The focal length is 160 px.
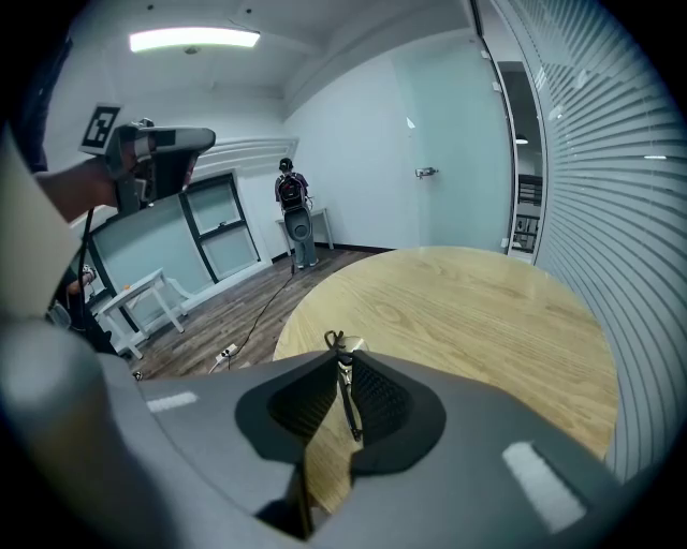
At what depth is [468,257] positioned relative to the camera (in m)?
0.365

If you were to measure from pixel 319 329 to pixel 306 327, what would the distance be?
2.7 cm

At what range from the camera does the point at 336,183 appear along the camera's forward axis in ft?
7.038

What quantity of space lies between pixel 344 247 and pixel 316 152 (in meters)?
1.547

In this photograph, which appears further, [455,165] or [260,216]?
[260,216]

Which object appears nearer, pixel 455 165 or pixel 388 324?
pixel 388 324

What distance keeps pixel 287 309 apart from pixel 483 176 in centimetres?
217.1

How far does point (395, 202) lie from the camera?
5.630 feet

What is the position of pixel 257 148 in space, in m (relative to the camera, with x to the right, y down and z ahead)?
(-1.365, -1.913, 1.949)

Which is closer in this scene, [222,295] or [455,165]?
[455,165]

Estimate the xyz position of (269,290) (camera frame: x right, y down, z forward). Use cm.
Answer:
(-97.1, 22.7, 195.9)

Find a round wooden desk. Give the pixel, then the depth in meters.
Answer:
(461,300), 0.248 meters

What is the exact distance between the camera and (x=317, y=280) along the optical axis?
1942 mm

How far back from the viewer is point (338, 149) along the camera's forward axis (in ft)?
6.006

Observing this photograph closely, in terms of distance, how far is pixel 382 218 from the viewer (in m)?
1.936

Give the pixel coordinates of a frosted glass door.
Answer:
(456, 161)

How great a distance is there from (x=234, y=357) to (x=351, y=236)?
6.896 feet

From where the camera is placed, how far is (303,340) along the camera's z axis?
24.9 centimetres

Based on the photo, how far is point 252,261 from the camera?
2842 mm
